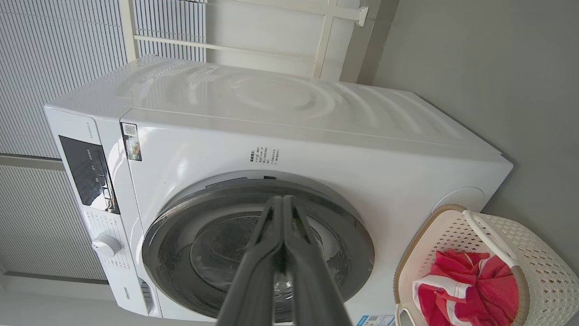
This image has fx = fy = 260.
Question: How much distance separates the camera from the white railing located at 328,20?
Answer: 124.3 centimetres

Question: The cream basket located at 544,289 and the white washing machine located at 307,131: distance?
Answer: 41.1 centimetres

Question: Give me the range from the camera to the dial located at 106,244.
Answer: 52.1 centimetres

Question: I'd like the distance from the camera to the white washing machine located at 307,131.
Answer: 47.7 centimetres

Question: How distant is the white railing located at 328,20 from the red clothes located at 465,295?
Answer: 119.4 centimetres

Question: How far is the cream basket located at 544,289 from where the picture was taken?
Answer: 34.0 centimetres

